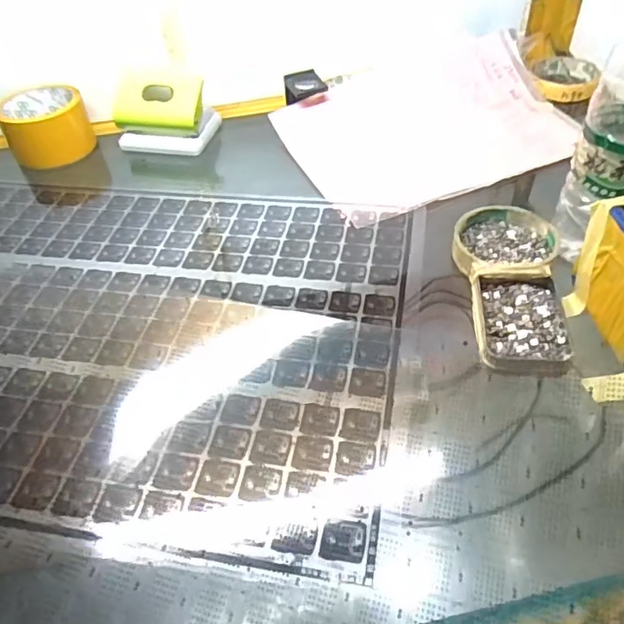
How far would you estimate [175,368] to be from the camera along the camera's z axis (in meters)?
0.41

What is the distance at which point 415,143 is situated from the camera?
604 mm

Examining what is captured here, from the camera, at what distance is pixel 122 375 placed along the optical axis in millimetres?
406

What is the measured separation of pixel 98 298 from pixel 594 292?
0.40 metres

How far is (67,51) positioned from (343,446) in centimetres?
64.9

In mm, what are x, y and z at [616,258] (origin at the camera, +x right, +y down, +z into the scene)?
(209, -37, 374)

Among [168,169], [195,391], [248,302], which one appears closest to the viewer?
[195,391]

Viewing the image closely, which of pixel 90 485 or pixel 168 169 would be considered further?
pixel 168 169

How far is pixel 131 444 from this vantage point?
36.4cm

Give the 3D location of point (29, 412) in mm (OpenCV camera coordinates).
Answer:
(-198, 70, 392)

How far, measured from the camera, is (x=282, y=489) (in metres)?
0.34

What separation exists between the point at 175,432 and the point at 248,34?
61.8 cm

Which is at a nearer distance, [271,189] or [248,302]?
[248,302]

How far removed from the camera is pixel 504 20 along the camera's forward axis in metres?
0.72

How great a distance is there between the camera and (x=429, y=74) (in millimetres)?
657

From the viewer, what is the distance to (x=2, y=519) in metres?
0.33

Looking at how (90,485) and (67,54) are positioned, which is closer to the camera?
(90,485)

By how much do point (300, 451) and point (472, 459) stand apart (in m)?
0.24

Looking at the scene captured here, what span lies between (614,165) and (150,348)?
1.197 ft

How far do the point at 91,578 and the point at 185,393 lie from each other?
129 millimetres

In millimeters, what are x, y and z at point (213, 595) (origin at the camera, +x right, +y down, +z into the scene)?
(-52, 149, 292)

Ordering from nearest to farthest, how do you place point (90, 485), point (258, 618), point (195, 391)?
point (258, 618) < point (90, 485) < point (195, 391)

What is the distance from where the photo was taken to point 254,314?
44.4 centimetres
